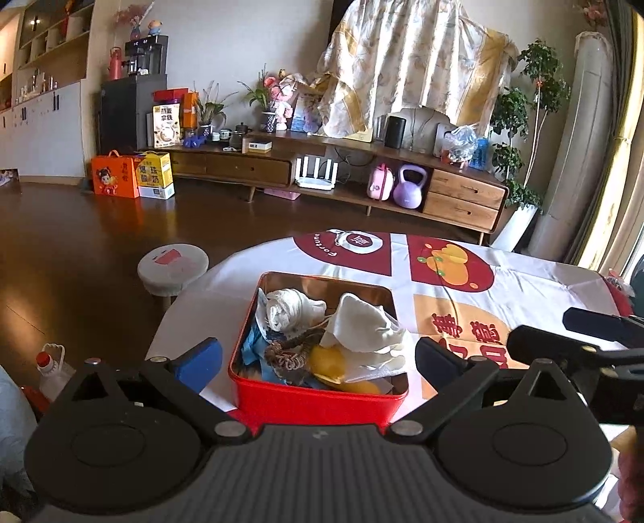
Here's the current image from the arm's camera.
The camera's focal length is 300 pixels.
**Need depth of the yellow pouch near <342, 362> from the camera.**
About 31 cm from the camera.

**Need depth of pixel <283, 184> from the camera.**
About 185 cm from the camera.

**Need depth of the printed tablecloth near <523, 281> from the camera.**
About 60 cm from the camera.

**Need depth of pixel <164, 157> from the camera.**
About 173 cm from the camera.

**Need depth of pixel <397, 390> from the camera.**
About 29 cm from the camera.

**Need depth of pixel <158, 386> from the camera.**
About 8 cm from the camera.

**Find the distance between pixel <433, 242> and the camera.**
Its depth is about 71 cm.

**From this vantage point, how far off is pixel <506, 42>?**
Around 126 cm.

